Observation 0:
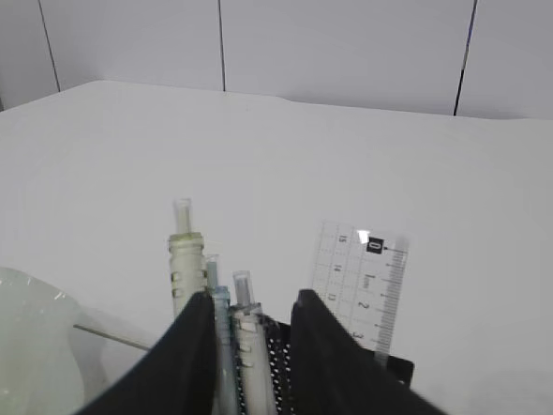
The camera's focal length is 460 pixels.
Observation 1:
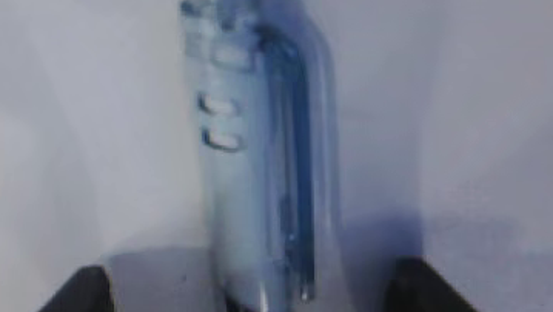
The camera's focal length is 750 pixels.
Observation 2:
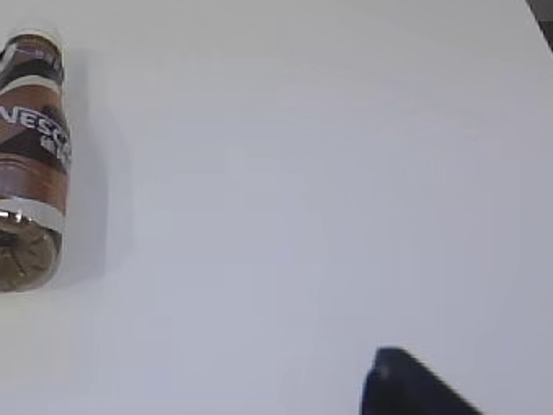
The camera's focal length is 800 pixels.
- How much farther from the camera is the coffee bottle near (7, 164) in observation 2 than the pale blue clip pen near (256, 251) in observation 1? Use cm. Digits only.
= 25.0
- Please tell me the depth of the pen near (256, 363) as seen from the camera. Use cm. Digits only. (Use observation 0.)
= 15.3
